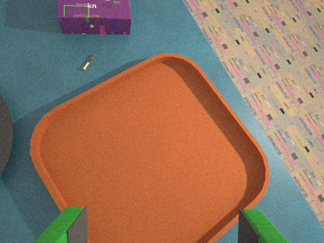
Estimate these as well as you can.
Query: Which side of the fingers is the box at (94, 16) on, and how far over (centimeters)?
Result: Left by 8.7 cm
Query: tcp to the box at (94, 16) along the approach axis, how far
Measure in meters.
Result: About 0.194 m
